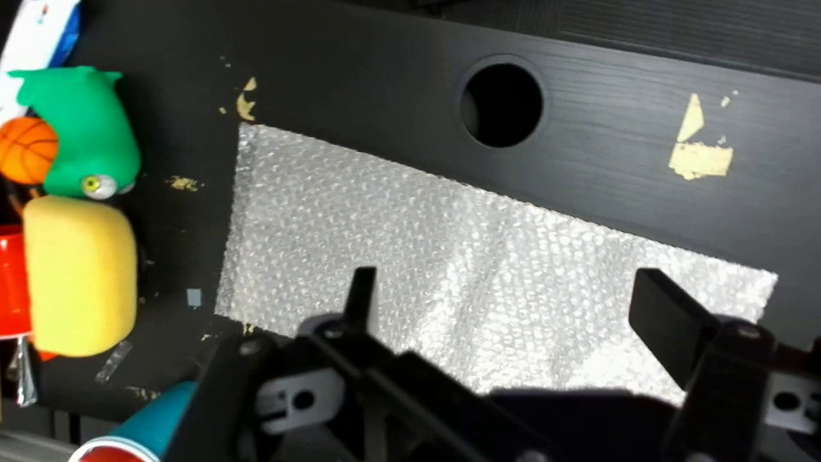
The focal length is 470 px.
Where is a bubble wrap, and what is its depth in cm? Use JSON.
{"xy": [505, 274], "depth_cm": 45.6}
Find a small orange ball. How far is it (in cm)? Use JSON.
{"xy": [27, 133], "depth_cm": 42.6}
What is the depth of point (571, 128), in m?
0.420
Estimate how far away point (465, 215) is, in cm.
44.6
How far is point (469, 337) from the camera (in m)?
0.476
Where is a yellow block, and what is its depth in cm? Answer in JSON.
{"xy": [78, 236], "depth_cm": 42.3}
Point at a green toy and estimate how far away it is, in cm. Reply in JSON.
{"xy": [69, 94], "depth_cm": 41.6}
